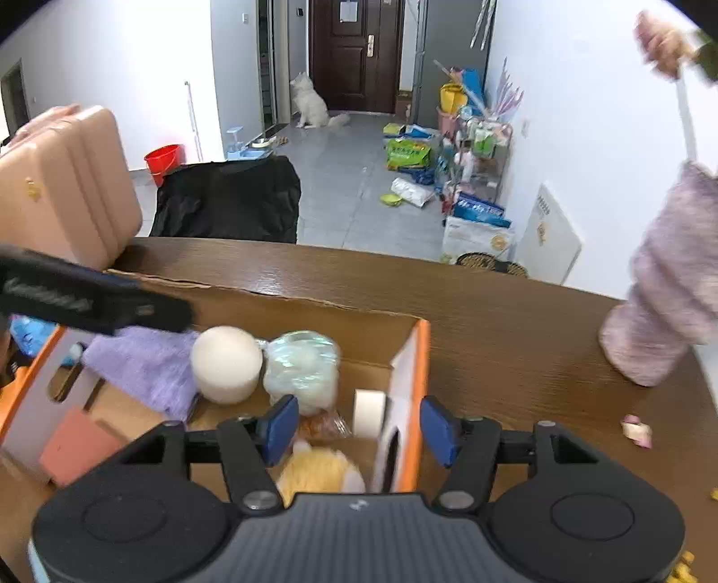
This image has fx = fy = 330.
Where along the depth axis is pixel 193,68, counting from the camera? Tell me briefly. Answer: Depth: 1.7 metres.
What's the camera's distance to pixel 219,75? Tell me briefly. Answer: Close to 1.8 metres.
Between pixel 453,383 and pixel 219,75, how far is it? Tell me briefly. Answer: That's roughly 2.7 metres.
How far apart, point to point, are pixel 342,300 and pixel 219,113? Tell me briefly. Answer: My estimate is 2.5 metres.
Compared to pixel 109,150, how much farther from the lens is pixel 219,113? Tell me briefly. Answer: About 1.7 metres further away.
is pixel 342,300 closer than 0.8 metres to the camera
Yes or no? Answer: yes
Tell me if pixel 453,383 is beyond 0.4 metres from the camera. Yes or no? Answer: no
